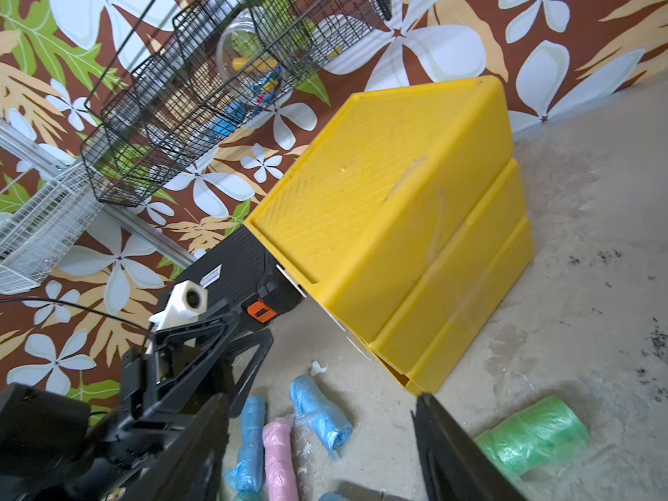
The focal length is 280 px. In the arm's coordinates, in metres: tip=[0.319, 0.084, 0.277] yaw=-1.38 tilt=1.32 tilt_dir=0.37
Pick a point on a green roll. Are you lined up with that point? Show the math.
Green roll: pixel (542, 435)
Spot straight below the gripper: below the image
Error right in the image ≈ 0.059 m
Error up in the image ≈ 0.035 m
Image right, in the arm's axes = (cos(yaw), sin(yaw)) = (cos(-1.38), sin(-1.38)) = (0.190, -0.982)
Image up, in the arm's axes = (-sin(yaw), cos(yaw)) = (0.982, 0.190)
Move = error right × image right + error up × image up = 0.059 × (0.190, -0.982) + 0.035 × (0.982, 0.190) = (0.046, -0.051) m
New position = tip + move = (0.319, 0.084) + (0.046, -0.051) = (0.365, 0.033) m
Distance to move = √(0.046² + (-0.051)²) = 0.069 m
Lined up (within 0.02 m)? 0.069 ≥ 0.02, so no
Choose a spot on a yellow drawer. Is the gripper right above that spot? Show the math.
Yellow drawer: pixel (361, 214)
Spot straight below the gripper: below the image
Error right in the image ≈ 0.008 m
Error up in the image ≈ 0.141 m
Image right, in the arm's axes = (cos(yaw), sin(yaw)) = (cos(-1.38), sin(-1.38)) = (0.190, -0.982)
Image up, in the arm's axes = (-sin(yaw), cos(yaw)) = (0.982, 0.190)
Move = error right × image right + error up × image up = 0.008 × (0.190, -0.982) + 0.141 × (0.982, 0.190) = (0.140, 0.019) m
New position = tip + move = (0.319, 0.084) + (0.140, 0.019) = (0.459, 0.103) m
Distance to move = √(0.140² + 0.019²) = 0.141 m
Lined up (within 0.02 m)? 0.141 ≥ 0.02, so no
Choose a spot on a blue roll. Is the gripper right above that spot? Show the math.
Blue roll: pixel (320, 414)
Spot straight below the gripper: below the image
Error right in the image ≈ -0.160 m
Error up in the image ≈ 0.084 m
Image right, in the arm's axes = (cos(yaw), sin(yaw)) = (cos(-1.38), sin(-1.38)) = (0.190, -0.982)
Image up, in the arm's axes = (-sin(yaw), cos(yaw)) = (0.982, 0.190)
Move = error right × image right + error up × image up = -0.160 × (0.190, -0.982) + 0.084 × (0.982, 0.190) = (0.052, 0.173) m
New position = tip + move = (0.319, 0.084) + (0.052, 0.173) = (0.371, 0.257) m
Distance to move = √(0.052² + 0.173²) = 0.181 m
Lined up (within 0.02 m)? 0.181 ≥ 0.02, so no
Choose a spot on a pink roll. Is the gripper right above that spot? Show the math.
Pink roll: pixel (281, 477)
Spot straight below the gripper: below the image
Error right in the image ≈ -0.223 m
Error up in the image ≈ 0.032 m
Image right, in the arm's axes = (cos(yaw), sin(yaw)) = (cos(-1.38), sin(-1.38)) = (0.190, -0.982)
Image up, in the arm's axes = (-sin(yaw), cos(yaw)) = (0.982, 0.190)
Move = error right × image right + error up × image up = -0.223 × (0.190, -0.982) + 0.032 × (0.982, 0.190) = (-0.011, 0.225) m
New position = tip + move = (0.319, 0.084) + (-0.011, 0.225) = (0.308, 0.309) m
Distance to move = √((-0.011)² + 0.225²) = 0.225 m
Lined up (within 0.02 m)? 0.225 ≥ 0.02, so no
